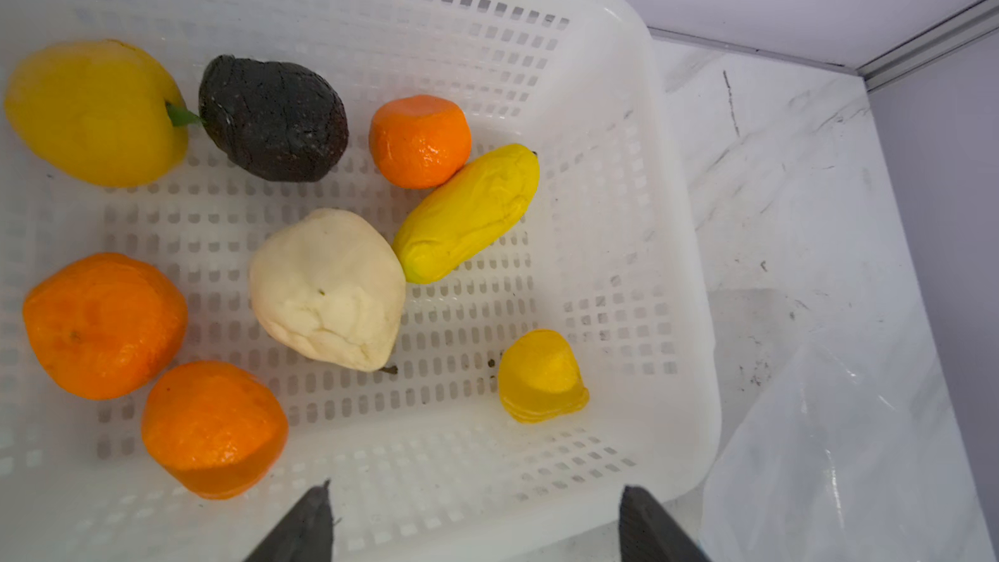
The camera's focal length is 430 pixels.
[request] In terms of horizontal position, does the gripper sit left of the orange fruit at (105, 314)?
A) Yes
B) No
[reply] B
[request] Considering only vertical motion in the image, which direction moves the gripper toward the basket at (413, 27)?
A) down
B) up
[reply] B
[request] Left or right: which way does the basket at (413, 27) travel to reach the orange fruit at (105, 314) in this shot?
A) right
B) left
[reply] B
